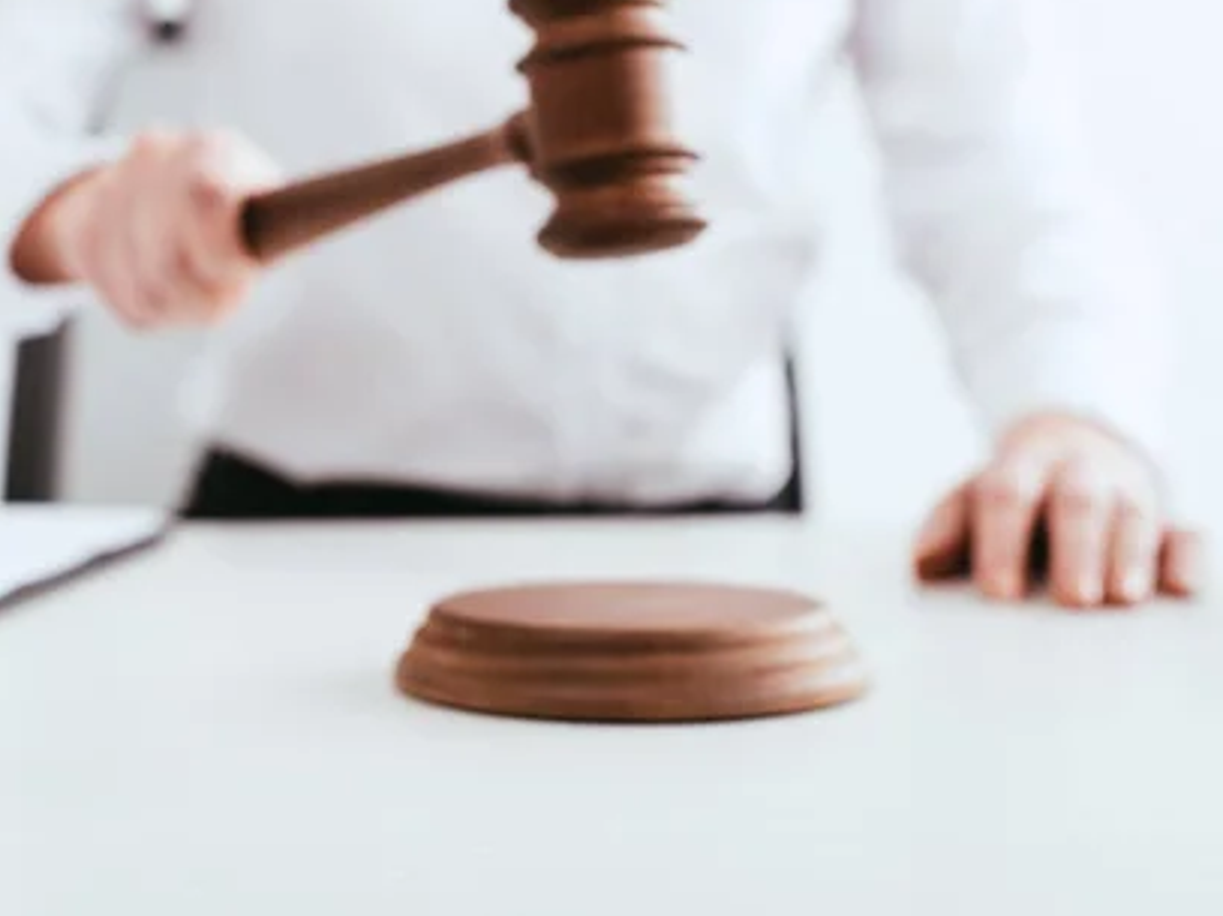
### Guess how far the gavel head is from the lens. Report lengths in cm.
about 83.3 centimetres

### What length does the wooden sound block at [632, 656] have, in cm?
about 12.5 centimetres

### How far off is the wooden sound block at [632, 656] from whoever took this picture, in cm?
about 83.5 centimetres

